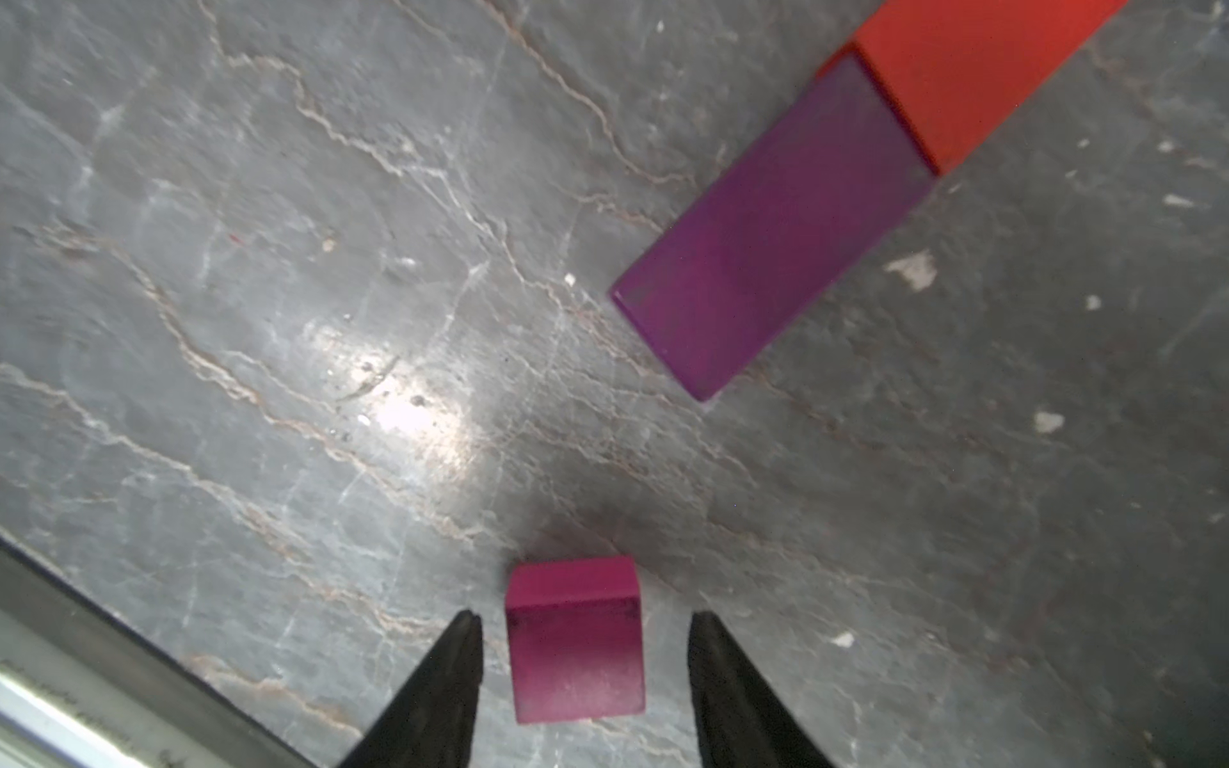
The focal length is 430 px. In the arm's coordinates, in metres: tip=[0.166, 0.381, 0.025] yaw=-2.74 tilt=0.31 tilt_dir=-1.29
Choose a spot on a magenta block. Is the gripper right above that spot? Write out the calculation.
Magenta block: at (576, 637)
Where the gripper would land: (598, 630)
Gap right in the picture: about -0.005 m
Gap up in the picture: about 0.000 m
Picture right, in the arm's axes = (cos(yaw), sin(yaw)) = (cos(-2.74), sin(-2.74)) = (-0.920, -0.391)
Picture up, in the arm's axes = (-sin(yaw), cos(yaw)) = (0.391, -0.920)
Move = gap right * picture right + gap up * picture up = -0.005 * (-0.920, -0.391) + 0.000 * (0.391, -0.920) = (0.005, 0.002) m
Target = tip + move = (0.166, 0.381) + (0.005, 0.002) = (0.171, 0.383) m
Length of the move = sqrt(0.005^2 + 0.002^2) = 0.005 m
Lined up (within 0.02 m)? 0.005 < 0.02, so yes
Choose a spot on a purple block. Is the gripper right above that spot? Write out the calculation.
Purple block: at (764, 225)
Where the gripper would land: (598, 630)
Gap right in the picture: about 0.030 m
Gap up in the picture: about 0.081 m
Picture right, in the arm's axes = (cos(yaw), sin(yaw)) = (cos(-2.74), sin(-2.74)) = (-0.920, -0.391)
Picture up, in the arm's axes = (-sin(yaw), cos(yaw)) = (0.391, -0.920)
Move = gap right * picture right + gap up * picture up = 0.030 * (-0.920, -0.391) + 0.081 * (0.391, -0.920) = (0.004, -0.086) m
Target = tip + move = (0.166, 0.381) + (0.004, -0.086) = (0.170, 0.295) m
Length of the move = sqrt(0.004^2 + (-0.086)^2) = 0.086 m
Lined up (within 0.02 m)? 0.086 >= 0.02, so no
